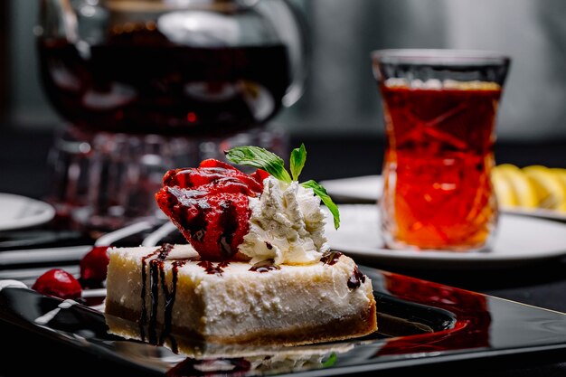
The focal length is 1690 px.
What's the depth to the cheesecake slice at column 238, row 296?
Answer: Looks like 22.6 inches.
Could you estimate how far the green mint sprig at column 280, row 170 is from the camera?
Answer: Roughly 23.9 inches from the viewpoint.
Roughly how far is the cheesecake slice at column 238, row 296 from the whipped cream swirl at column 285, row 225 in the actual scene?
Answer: Roughly 1.7 inches in a straight line.
